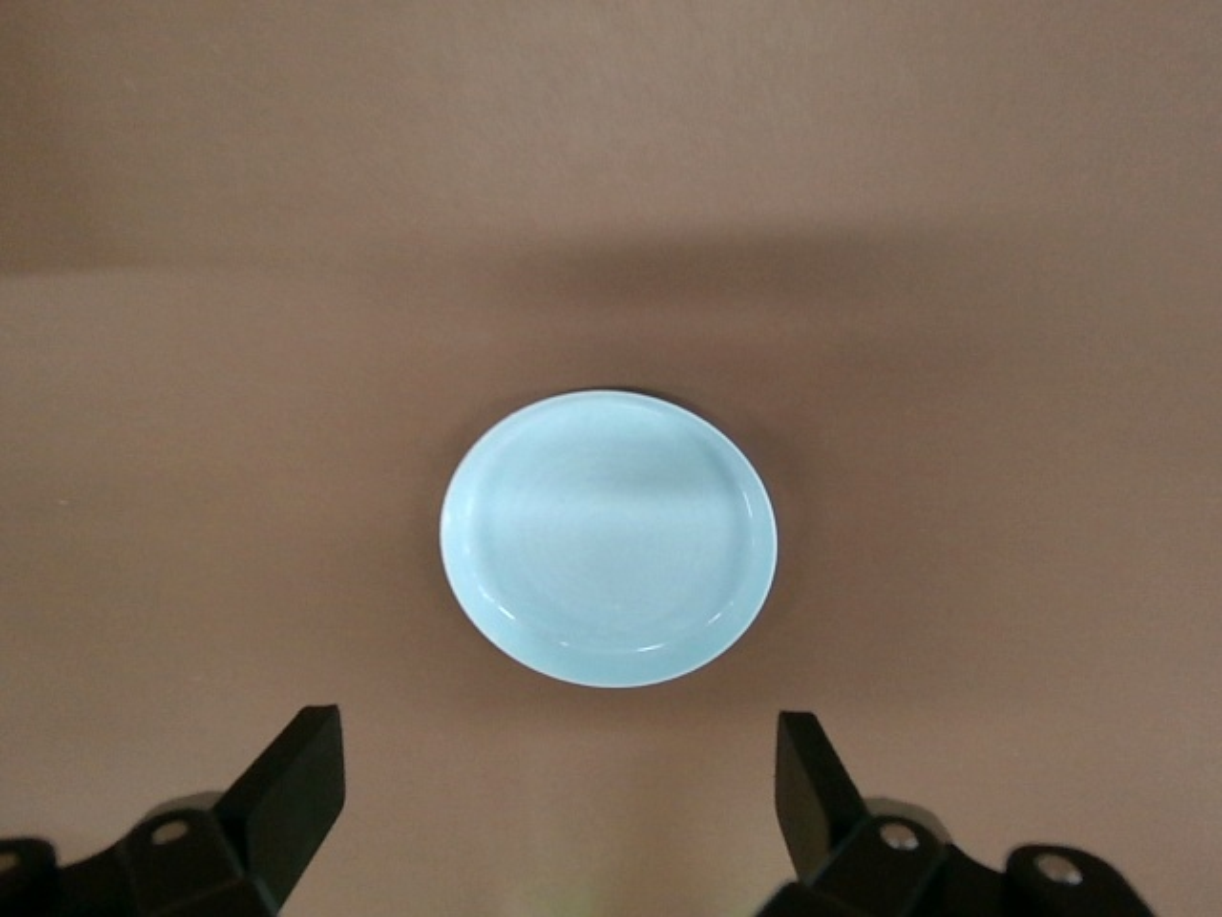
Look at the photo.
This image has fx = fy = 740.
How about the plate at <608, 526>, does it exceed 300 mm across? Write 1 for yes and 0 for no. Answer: 0
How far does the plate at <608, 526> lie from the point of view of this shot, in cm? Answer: around 41.9 cm
